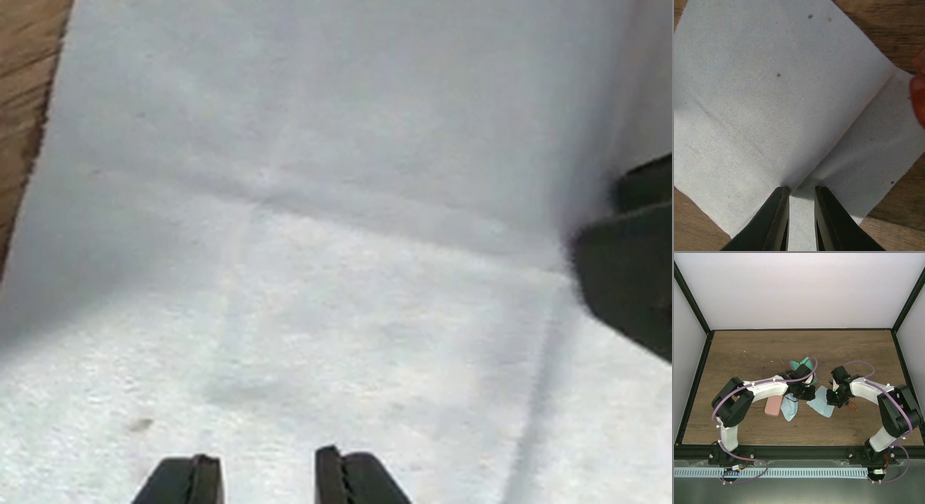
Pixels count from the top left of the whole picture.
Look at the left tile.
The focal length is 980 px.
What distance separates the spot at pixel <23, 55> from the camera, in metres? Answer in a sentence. Measured from the camera, the spot at pixel <23, 55> is 0.112 m away.
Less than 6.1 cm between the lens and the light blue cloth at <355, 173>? No
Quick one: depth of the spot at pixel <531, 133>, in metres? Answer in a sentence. In camera coordinates, the spot at pixel <531, 133> has a depth of 0.155 m.
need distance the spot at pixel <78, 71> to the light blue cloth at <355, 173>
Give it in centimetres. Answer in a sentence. As the crow flies, the spot at pixel <78, 71> to the light blue cloth at <355, 173> is 4.3 cm.
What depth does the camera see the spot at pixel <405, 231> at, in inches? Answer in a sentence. The spot at pixel <405, 231> appears at a camera distance of 5.8 in.
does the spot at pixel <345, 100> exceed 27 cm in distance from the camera No
